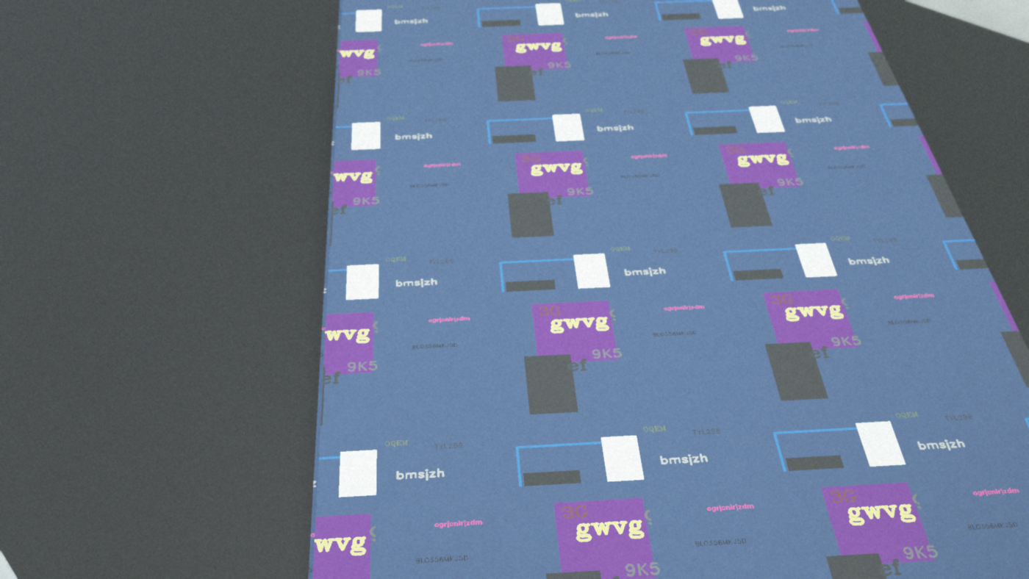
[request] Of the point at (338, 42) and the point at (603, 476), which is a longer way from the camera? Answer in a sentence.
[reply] I'd go with the point at (338, 42).
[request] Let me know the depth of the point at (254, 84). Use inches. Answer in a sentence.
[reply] It's roughly 14.7in from the lens.
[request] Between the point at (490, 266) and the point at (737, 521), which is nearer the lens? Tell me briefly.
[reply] The point at (737, 521), by the look of it.
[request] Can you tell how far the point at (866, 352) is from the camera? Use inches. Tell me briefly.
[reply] Approximately 10.6in.
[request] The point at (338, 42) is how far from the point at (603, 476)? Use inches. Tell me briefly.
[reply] Around 6.8in, point to point.
